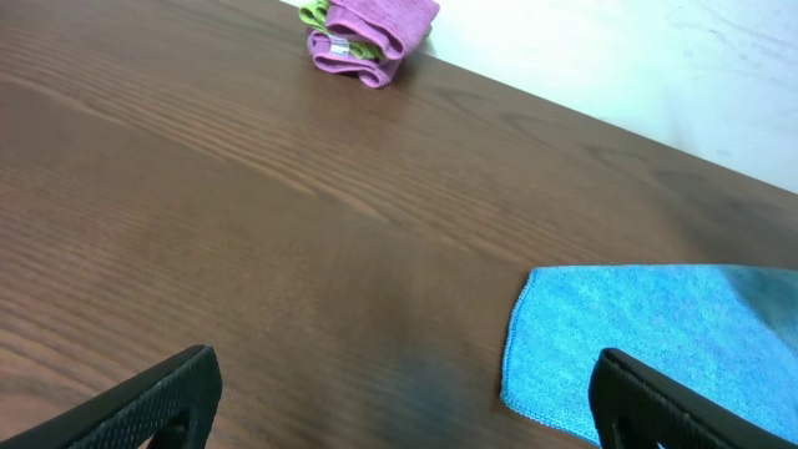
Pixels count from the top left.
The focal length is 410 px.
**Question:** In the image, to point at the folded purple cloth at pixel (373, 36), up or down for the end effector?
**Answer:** up

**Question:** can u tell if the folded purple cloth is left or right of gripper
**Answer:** left

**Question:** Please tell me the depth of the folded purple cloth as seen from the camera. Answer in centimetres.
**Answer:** 41.4 cm

